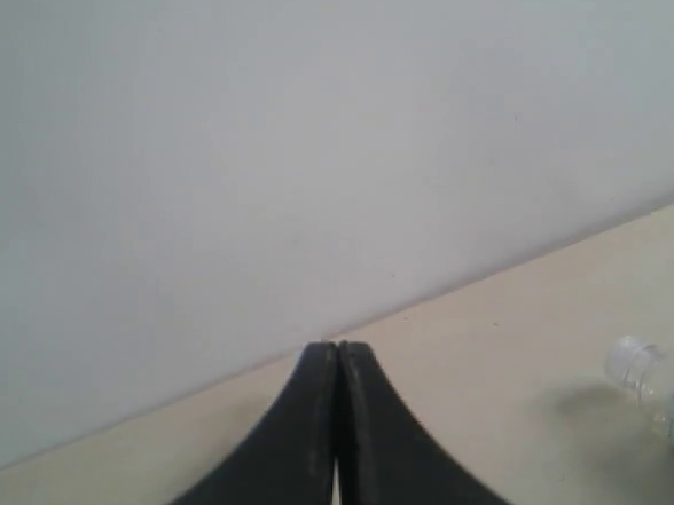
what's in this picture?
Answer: A tilted wrist-camera view of a light beige surface against a plain pale wall, with dark gripper fingers at the bottom and part of a clear bottle-like object at the right edge.
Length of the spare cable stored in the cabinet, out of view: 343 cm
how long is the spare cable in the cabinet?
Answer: The spare cable is 343 cm long.
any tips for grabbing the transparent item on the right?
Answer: Move the camera right to see all of it first, then close the gripper gently so it doesn't get crushed or roll away.
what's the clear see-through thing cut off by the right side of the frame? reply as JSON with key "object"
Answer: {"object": "clear bottle, seemingly plastic"}
How far is the surface at [406, 165] from where the picture was taken?
Answer: 49.4 cm.
How far is the tabletop at [511, 375] from where the picture was taken?
Answer: 48.6 cm.
What's the depth to the wall at [318, 144]?
Answer: 45.9 cm.
